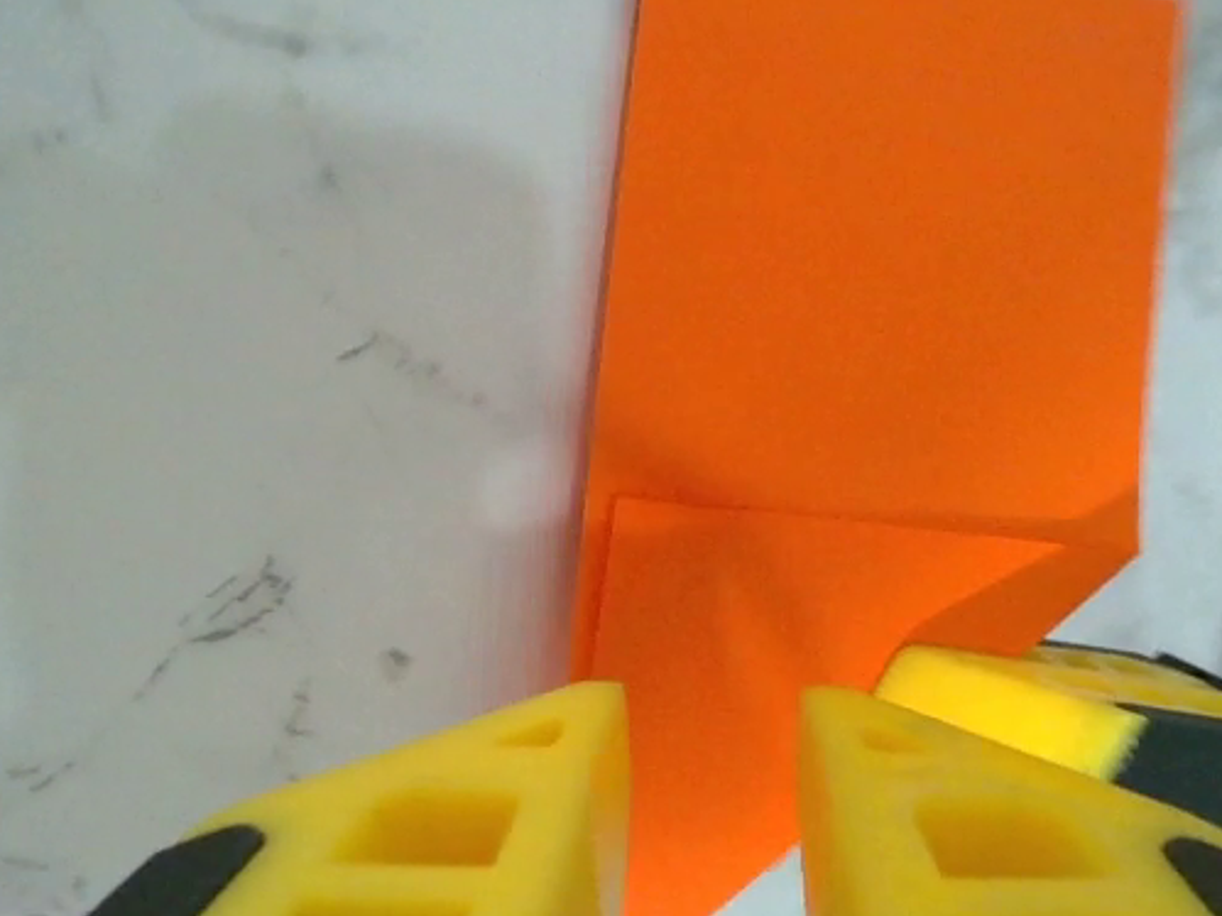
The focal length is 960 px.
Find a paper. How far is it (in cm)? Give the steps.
Location: (904, 248)
Edge pixels: (592, 424), (1140, 478)
Apparent size = √((1140 − 592)² + (478 − 424)²) = 551 px
True size ≈ 9.9 cm
Depth = focal length × true size / apparent size = 960 × 9.9 / 551 = 17.2 cm
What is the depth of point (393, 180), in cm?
13.0
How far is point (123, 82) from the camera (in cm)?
10.4
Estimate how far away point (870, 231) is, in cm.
16.7
